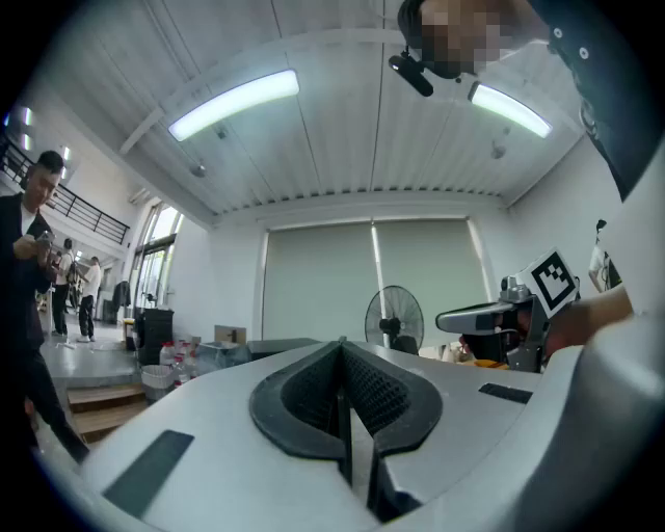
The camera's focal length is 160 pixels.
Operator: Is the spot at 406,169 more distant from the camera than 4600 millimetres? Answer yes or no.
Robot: No.
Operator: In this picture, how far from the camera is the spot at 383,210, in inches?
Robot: Relative to the camera, the spot at 383,210 sits at a depth of 89.4 inches.
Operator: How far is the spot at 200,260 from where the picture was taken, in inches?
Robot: The spot at 200,260 sits 90.9 inches from the camera.
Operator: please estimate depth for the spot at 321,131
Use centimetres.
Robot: From the lens, the spot at 321,131 is about 131.7 centimetres away.
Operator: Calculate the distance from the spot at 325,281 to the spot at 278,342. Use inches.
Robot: As the crow flies, the spot at 325,281 to the spot at 278,342 is 56.9 inches.
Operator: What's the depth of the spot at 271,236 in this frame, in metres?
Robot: The estimated depth of the spot at 271,236 from the camera is 2.533 metres.
